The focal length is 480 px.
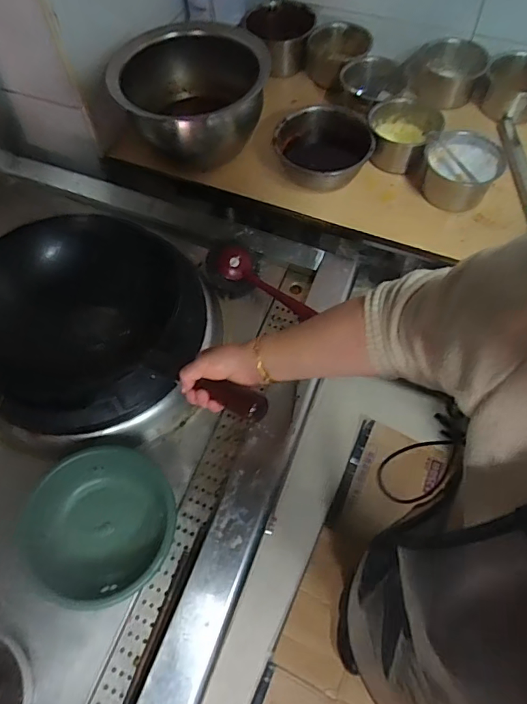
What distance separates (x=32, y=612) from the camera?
0.650 m

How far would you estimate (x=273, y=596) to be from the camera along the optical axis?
1299 millimetres

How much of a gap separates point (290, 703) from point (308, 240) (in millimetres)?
1094

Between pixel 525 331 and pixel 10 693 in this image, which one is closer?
pixel 525 331

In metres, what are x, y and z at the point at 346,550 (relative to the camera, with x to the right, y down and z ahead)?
(0.224, 0.533, 1.301)

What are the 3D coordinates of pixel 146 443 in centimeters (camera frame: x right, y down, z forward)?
(-18.6, 14.4, 76.0)

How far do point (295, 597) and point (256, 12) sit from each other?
1399 mm

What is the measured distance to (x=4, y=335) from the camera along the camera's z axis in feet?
2.243

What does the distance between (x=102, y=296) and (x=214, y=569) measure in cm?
47.3

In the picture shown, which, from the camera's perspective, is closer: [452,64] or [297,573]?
[452,64]

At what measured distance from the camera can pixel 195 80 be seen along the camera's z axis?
3.190 ft

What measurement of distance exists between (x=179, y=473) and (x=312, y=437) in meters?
0.772

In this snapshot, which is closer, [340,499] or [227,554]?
[227,554]

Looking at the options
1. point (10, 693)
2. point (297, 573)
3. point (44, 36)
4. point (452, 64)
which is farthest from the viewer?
point (297, 573)

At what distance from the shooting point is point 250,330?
2.827 feet

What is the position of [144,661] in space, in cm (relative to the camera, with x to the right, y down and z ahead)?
(-15.0, 38.9, 60.6)

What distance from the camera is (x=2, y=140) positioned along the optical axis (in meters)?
1.007

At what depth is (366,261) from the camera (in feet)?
2.872

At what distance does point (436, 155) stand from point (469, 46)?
0.281 meters

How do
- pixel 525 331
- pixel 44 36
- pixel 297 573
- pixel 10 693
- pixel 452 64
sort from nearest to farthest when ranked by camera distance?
pixel 525 331 → pixel 10 693 → pixel 44 36 → pixel 452 64 → pixel 297 573

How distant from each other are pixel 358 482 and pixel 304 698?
0.558 metres

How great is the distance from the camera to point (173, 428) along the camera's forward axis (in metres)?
0.774

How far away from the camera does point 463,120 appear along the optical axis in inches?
39.14
